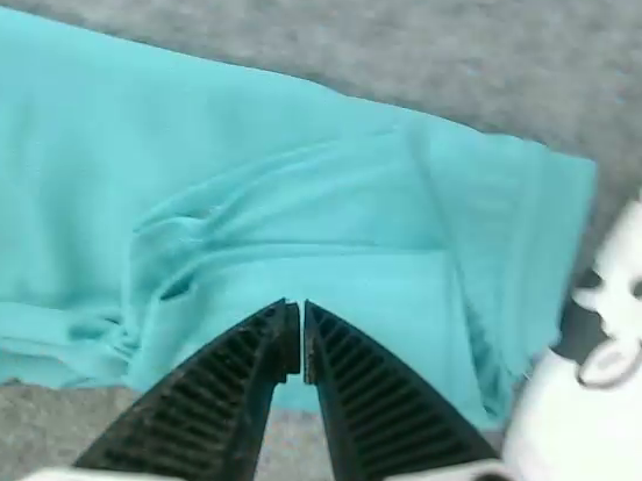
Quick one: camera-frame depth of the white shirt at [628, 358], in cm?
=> Roughly 19.0 cm.
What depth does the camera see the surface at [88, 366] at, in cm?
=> Roughly 20.0 cm.
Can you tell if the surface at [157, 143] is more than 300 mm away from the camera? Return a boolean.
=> False
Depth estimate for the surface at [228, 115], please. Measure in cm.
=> Roughly 17.8 cm.
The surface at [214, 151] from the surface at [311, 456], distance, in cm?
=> Roughly 13.3 cm.
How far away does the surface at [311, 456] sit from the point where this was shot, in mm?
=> Roughly 223 mm.
